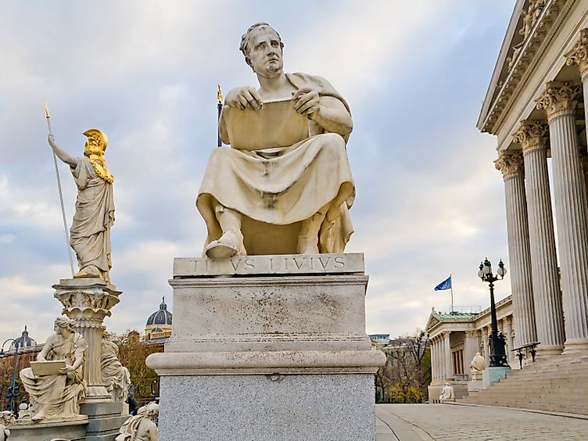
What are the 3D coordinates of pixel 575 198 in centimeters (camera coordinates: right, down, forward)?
(1031, -79, 2138)

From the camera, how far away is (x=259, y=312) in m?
3.82

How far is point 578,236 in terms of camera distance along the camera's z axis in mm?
21160

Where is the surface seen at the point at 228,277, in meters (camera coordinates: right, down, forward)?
(-0.43, 0.38, 3.90)

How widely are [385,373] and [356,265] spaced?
238ft

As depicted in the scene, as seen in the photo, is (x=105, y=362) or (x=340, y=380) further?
(x=105, y=362)

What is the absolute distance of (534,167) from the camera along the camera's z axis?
25409 millimetres

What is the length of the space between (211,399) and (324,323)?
84cm

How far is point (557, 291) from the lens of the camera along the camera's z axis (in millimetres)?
24187

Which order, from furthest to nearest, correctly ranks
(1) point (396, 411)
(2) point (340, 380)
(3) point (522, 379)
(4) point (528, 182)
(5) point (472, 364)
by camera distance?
1. (5) point (472, 364)
2. (4) point (528, 182)
3. (3) point (522, 379)
4. (1) point (396, 411)
5. (2) point (340, 380)

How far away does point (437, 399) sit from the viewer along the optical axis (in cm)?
4530

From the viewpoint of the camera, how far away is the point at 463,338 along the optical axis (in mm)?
67485

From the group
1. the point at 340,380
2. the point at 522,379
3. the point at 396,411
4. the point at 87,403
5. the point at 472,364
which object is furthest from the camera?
the point at 472,364

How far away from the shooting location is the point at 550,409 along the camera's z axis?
15576mm

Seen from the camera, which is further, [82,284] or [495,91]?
[495,91]

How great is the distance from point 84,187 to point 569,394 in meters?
13.3

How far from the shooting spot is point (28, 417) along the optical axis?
10.4m

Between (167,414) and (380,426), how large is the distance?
14.2 ft

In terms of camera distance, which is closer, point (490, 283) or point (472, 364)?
point (490, 283)

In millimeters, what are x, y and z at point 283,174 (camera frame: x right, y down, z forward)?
(-79, -341, 4376)

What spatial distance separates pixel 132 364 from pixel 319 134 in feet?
156

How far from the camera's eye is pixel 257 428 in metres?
3.57

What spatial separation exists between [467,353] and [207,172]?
66883 millimetres
